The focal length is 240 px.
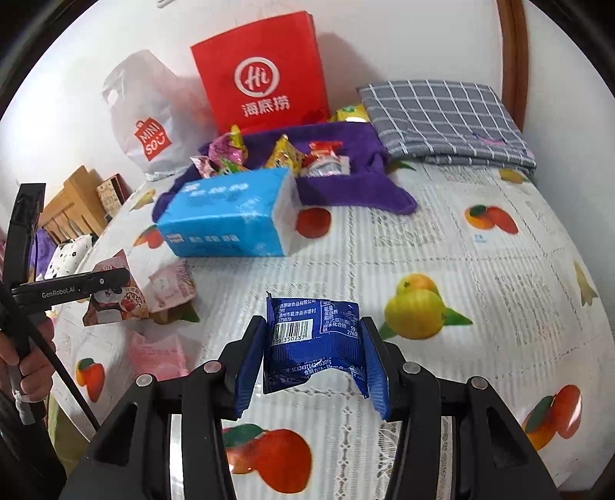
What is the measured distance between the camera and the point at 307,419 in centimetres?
14.0

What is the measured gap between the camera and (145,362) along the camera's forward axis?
0.513ft

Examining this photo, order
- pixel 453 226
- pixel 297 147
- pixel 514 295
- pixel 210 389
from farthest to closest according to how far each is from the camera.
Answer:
pixel 297 147
pixel 453 226
pixel 514 295
pixel 210 389

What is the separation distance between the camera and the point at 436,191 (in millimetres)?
273

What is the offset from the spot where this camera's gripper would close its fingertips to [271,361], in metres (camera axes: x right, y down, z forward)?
(-0.019, 0.007, -0.034)

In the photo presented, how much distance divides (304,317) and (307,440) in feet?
0.329

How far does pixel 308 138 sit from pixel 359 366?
16.45 inches

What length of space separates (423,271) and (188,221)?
0.784 ft

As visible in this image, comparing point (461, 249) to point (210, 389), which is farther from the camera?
point (461, 249)

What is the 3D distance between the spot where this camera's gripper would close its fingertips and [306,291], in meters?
0.082

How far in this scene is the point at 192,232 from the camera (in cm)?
23.2

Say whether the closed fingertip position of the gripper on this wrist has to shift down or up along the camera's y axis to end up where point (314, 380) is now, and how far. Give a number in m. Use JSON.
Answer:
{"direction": "down", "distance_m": 0.050}

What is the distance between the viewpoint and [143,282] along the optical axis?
253mm

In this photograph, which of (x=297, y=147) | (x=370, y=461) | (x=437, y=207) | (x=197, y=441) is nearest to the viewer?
(x=197, y=441)

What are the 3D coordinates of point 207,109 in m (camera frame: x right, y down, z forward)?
(-0.238, -0.345, 0.417)

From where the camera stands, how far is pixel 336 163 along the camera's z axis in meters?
0.297

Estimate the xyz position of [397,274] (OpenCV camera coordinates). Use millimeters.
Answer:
(77, 11, 206)

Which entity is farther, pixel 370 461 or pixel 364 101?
pixel 364 101

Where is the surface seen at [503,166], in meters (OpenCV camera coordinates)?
(0.344, -0.171, 0.296)

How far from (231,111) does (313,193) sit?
294 mm

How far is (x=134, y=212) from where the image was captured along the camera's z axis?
1.293 ft

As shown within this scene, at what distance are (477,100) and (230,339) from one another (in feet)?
2.011

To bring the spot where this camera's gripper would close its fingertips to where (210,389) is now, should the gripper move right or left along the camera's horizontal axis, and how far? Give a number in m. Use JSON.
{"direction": "left", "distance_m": 0.033}

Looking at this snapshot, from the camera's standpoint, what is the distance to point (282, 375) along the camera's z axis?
9.3 centimetres

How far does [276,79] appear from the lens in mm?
328

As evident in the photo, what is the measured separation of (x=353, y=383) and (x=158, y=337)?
0.633 ft

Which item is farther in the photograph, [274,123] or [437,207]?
[274,123]
